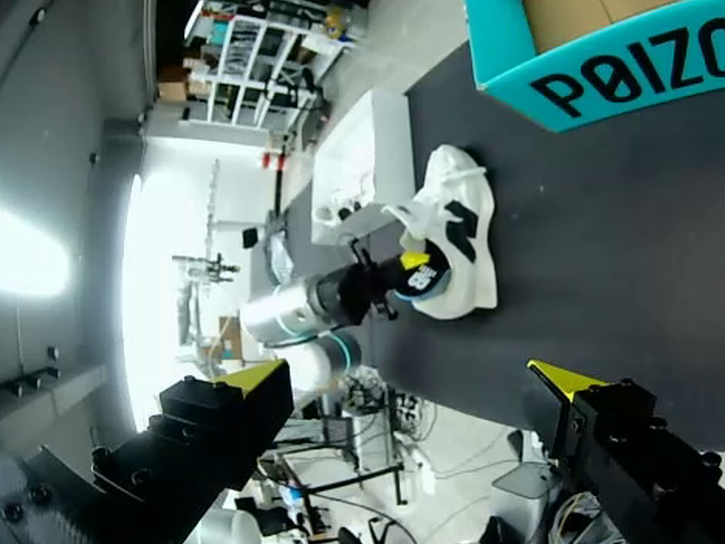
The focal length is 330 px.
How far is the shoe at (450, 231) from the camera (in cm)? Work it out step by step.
Actual size ~ 13.2 cm
Opposite edges: (402, 237), (488, 227)
Apparent size = sqrt((488 - 402)**2 + (237 - 227)**2) = 87 px
Depth = focal length * actual size / apparent size = 330 * 13.2 / 87 = 50.1 cm
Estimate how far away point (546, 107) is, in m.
0.343
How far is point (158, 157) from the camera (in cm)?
379.3
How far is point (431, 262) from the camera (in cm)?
48.1
